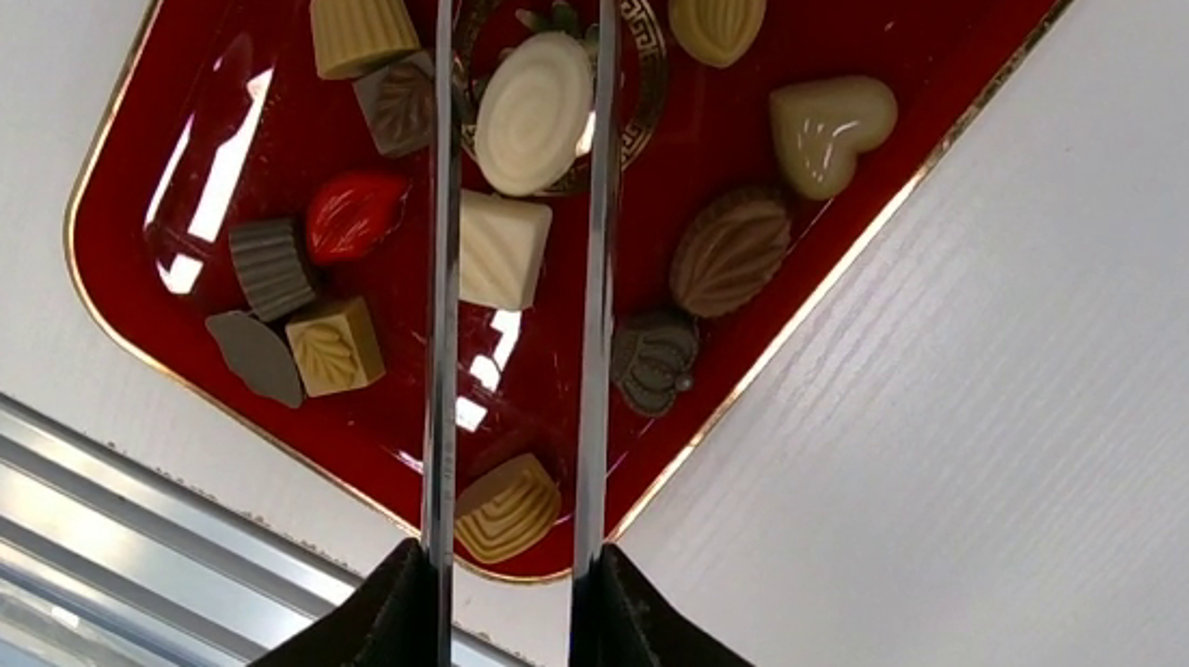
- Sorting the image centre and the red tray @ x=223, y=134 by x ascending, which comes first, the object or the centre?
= the object
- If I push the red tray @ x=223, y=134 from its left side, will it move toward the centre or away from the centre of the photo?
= toward the centre
